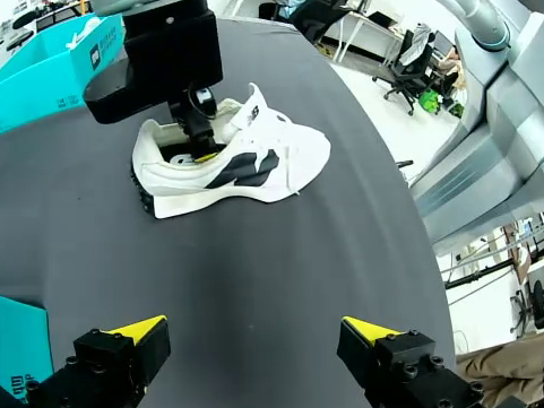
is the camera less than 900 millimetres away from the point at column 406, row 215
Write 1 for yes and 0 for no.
1
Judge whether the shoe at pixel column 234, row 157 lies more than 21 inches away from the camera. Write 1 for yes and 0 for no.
0
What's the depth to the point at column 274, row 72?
Around 54.9 centimetres.
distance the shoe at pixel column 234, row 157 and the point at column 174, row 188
Around 7.7 centimetres.
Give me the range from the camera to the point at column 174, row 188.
Around 25.7 centimetres.
